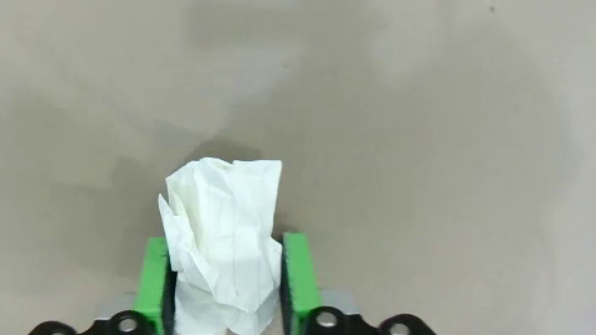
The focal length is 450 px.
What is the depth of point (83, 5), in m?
0.143
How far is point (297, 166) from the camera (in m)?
0.147
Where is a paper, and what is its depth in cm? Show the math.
Position in the image: (217, 209)
Endpoints: (171, 256), (280, 258)
Span in pixels = sqrt((280 - 171)^2 + (258 - 256)^2) = 109 px
Actual span: about 3.2 cm
Distance = focal length * actual span / span in pixels = 450 * 3.2 / 109 = 13.2 cm
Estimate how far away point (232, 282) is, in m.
0.125
